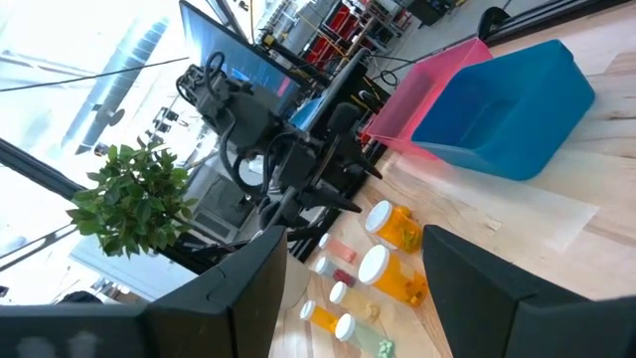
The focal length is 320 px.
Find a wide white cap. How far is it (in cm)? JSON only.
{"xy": [345, 327], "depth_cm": 35.7}
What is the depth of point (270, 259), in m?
0.09
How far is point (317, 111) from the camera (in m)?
1.41
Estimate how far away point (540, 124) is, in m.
0.30
